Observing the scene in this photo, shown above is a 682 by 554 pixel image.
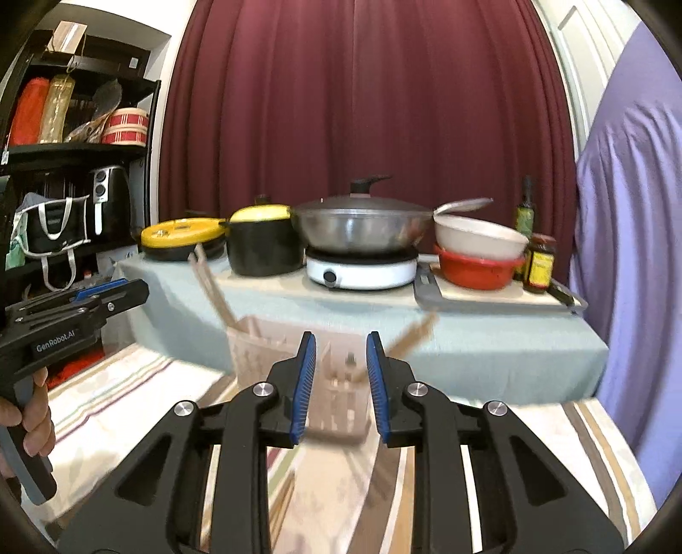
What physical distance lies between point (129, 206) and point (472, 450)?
1.27 metres

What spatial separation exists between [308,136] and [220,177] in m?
0.44

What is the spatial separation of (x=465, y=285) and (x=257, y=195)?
0.88m

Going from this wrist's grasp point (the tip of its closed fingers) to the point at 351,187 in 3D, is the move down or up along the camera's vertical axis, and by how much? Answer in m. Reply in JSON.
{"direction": "up", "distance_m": 0.237}

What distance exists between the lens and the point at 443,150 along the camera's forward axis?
2.595 ft

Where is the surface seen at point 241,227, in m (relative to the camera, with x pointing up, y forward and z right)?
(0.115, 0.598, -0.242)

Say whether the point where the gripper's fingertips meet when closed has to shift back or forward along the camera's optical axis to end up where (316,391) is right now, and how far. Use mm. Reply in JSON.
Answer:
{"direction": "forward", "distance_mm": 150}

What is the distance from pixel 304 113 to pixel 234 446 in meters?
1.06

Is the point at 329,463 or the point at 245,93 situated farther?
the point at 245,93

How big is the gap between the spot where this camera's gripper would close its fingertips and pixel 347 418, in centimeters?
20.5

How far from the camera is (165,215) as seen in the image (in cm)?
103.6

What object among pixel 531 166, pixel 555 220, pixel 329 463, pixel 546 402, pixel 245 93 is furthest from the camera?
pixel 245 93

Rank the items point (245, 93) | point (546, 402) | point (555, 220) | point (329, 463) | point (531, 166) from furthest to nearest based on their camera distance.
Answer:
1. point (245, 93)
2. point (531, 166)
3. point (555, 220)
4. point (546, 402)
5. point (329, 463)

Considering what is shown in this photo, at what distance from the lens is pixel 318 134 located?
899 mm

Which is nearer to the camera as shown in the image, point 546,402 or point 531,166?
point 546,402

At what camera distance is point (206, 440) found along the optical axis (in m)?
0.06

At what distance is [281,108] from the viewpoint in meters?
0.88

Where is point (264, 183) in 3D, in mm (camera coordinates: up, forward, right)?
(380, 1017, -324)

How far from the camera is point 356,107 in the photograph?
79.9 cm

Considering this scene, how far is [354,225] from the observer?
1.507 feet

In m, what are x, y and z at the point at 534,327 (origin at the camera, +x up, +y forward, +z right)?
(-0.101, 0.399, 0.372)

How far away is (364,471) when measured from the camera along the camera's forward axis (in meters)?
0.25

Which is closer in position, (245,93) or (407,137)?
(407,137)

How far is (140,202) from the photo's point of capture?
89.4cm

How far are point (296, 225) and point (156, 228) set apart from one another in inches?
22.00

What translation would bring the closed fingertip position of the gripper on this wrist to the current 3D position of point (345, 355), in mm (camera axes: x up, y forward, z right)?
(-62, 185, 4)

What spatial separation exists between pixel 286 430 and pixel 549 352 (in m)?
0.49
